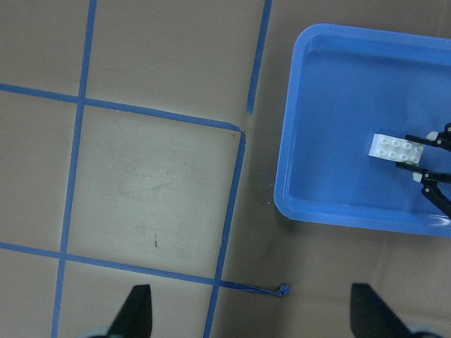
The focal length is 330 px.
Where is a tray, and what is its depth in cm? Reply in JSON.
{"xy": [352, 215], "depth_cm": 46.7}
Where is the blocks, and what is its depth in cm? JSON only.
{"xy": [394, 148], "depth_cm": 45.5}
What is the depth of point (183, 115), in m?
0.473
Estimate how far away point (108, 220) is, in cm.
49.6
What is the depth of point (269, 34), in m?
0.457
